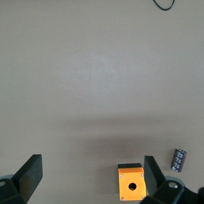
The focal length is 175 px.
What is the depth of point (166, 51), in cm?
52.2
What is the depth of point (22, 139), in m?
0.539
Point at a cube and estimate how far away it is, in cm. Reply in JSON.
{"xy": [131, 184], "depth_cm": 49.4}
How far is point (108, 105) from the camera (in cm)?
53.1
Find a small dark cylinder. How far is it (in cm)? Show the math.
Pixel: (179, 160)
Opposite edges: (175, 170), (181, 149)
Span in the image = √((181 − 175)² + (170 − 149)²) = 22 px
Actual span ≈ 6.5 cm
Distance = focal length × actual span ÷ span in the image = 175 × 6.5 ÷ 22 = 51.7 cm
